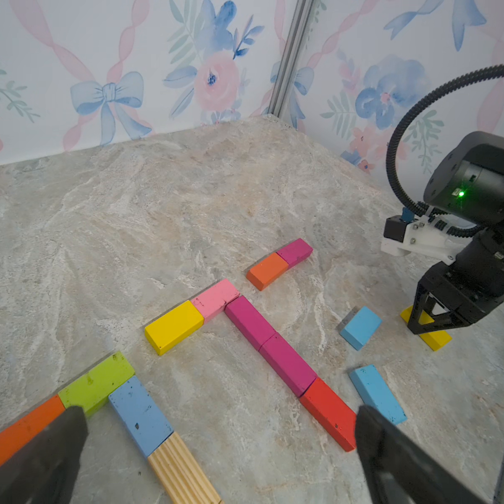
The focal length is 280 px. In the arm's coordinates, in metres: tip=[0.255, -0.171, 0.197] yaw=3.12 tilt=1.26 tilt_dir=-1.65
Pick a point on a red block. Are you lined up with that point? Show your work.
Red block: at (326, 406)
Going straight down, the gripper lands at: (184, 495)
Offset right in the picture ~ 0.137 m
Offset up in the picture ~ 0.068 m
Picture right, in the arm's axes = (cos(yaw), sin(yaw)) = (cos(3.12), sin(3.12)) = (-1.000, 0.022)
Picture up, in the arm's axes = (-sin(yaw), cos(yaw)) = (-0.022, -1.000)
Move = offset right * picture right + offset up * picture up = 0.137 * (-1.000, 0.022) + 0.068 * (-0.022, -1.000) = (-0.138, -0.065) m
Goal = tip + move = (0.255, -0.171) + (-0.138, -0.065) = (0.117, -0.236) m
Length of the move = sqrt((-0.138)**2 + (-0.065)**2) = 0.153 m
Lined up (within 0.02 m)? 0.153 >= 0.02, so no
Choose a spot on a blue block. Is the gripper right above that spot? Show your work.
Blue block: at (144, 421)
Going straight down, the gripper lands at: (184, 495)
Offset right in the picture ~ -0.039 m
Offset up in the picture ~ 0.047 m
Picture right, in the arm's axes = (cos(yaw), sin(yaw)) = (cos(3.12), sin(3.12)) = (-1.000, 0.022)
Picture up, in the arm's axes = (-sin(yaw), cos(yaw)) = (-0.022, -1.000)
Move = offset right * picture right + offset up * picture up = -0.039 * (-1.000, 0.022) + 0.047 * (-0.022, -1.000) = (0.038, -0.048) m
Goal = tip + move = (0.255, -0.171) + (0.038, -0.048) = (0.293, -0.219) m
Length of the move = sqrt(0.038**2 + (-0.048)**2) = 0.061 m
Lined up (within 0.02 m)? 0.061 >= 0.02, so no
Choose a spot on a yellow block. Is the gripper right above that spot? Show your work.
Yellow block: at (172, 328)
Going straight down, the gripper lands at: (184, 495)
Offset right in the picture ~ -0.025 m
Offset up in the picture ~ 0.133 m
Picture right, in the arm's axes = (cos(yaw), sin(yaw)) = (cos(3.12), sin(3.12)) = (-1.000, 0.022)
Picture up, in the arm's axes = (-sin(yaw), cos(yaw)) = (-0.022, -1.000)
Move = offset right * picture right + offset up * picture up = -0.025 * (-1.000, 0.022) + 0.133 * (-0.022, -1.000) = (0.022, -0.134) m
Goal = tip + move = (0.255, -0.171) + (0.022, -0.134) = (0.277, -0.305) m
Length of the move = sqrt(0.022**2 + (-0.134)**2) = 0.136 m
Lined up (within 0.02 m)? 0.136 >= 0.02, so no
